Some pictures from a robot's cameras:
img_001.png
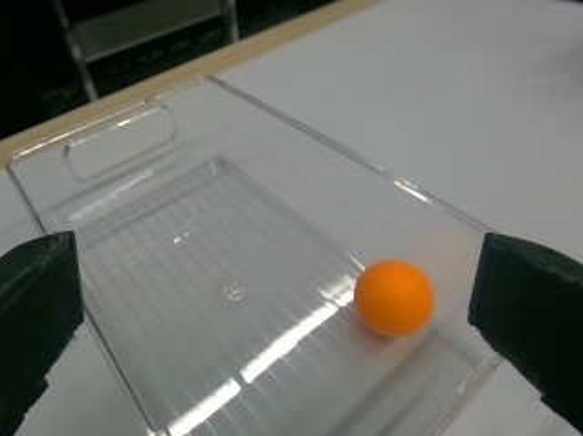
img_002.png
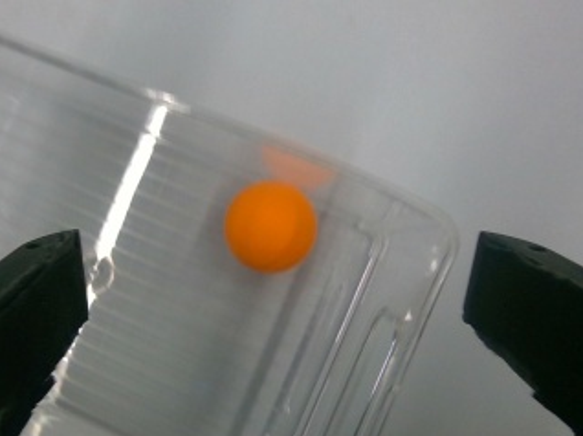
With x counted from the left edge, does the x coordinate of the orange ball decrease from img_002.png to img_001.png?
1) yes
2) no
2

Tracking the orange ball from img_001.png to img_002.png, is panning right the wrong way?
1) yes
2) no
1

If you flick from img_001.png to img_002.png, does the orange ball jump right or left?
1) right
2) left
2

